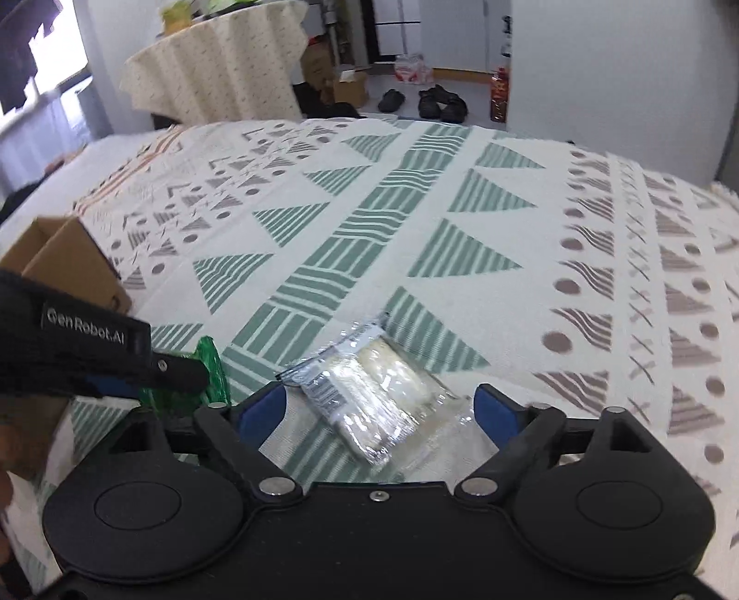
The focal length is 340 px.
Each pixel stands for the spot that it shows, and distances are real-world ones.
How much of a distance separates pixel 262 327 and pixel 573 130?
134.5 cm

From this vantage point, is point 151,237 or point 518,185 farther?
point 151,237

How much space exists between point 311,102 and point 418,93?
83.1cm

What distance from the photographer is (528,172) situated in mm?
301

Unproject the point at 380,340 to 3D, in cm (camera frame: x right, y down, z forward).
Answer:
(0.1, 1.8, 16.7)

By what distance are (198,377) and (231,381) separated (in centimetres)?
5.4

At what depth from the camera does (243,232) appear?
294mm

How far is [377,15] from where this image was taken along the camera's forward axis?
7.481 ft

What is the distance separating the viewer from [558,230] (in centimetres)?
24.1

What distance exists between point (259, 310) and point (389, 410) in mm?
122

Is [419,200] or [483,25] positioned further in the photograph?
[483,25]

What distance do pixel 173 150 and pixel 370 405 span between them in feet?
2.15

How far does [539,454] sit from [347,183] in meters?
0.31

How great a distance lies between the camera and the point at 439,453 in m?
0.15

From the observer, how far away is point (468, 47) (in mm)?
1860

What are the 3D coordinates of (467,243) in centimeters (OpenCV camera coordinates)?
(6.4, -4.4, 24.5)

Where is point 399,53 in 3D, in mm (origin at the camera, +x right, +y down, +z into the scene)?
(187, -2264, 2523)

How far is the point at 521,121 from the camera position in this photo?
1.14 meters

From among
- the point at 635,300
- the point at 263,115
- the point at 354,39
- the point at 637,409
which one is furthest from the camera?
the point at 354,39

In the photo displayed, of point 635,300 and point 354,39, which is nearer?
point 635,300

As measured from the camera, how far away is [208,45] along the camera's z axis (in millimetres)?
580

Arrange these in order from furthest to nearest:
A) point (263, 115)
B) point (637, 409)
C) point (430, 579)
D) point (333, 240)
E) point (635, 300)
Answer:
point (263, 115), point (333, 240), point (635, 300), point (637, 409), point (430, 579)

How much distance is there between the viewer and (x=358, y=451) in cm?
14.2
